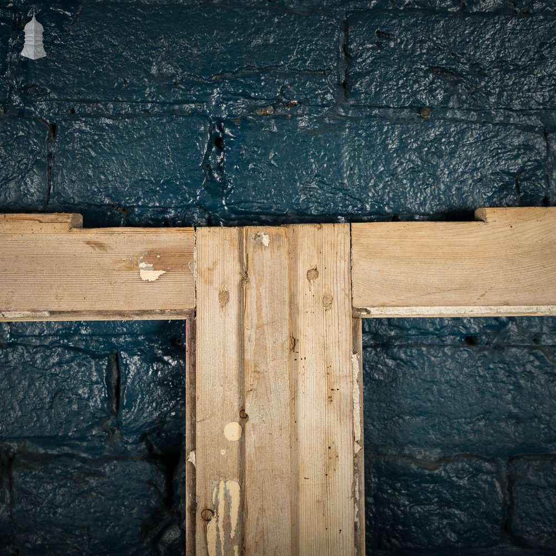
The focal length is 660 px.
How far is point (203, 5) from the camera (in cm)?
47.3
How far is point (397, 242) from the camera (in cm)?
41.9
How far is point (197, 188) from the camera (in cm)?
47.4
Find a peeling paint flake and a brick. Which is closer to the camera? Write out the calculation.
Peeling paint flake: pixel (356, 404), depth: about 41.6 cm
Brick: pixel (376, 168), depth: about 47.6 cm
Comparison: 41.6 < 47.6
Answer: peeling paint flake
